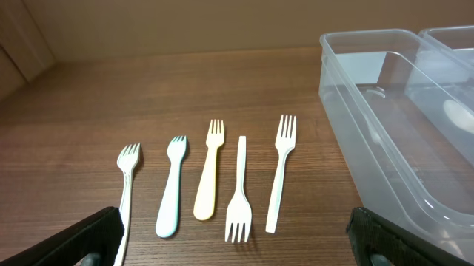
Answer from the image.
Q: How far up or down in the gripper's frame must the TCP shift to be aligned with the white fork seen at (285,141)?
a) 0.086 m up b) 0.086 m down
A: b
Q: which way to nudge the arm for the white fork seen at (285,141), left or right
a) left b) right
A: b
